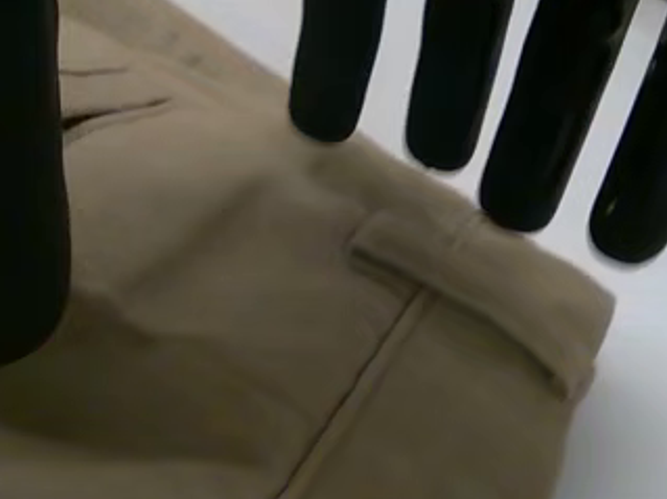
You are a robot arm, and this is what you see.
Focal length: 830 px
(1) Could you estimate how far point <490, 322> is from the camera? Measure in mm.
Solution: 230 mm
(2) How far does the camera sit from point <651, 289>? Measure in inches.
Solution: 14.0 in
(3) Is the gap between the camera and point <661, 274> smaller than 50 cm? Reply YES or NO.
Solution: YES
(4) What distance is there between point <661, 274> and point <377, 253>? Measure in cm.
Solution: 19.2 cm
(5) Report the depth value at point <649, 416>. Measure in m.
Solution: 0.294 m
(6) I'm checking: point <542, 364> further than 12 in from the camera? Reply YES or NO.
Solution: NO
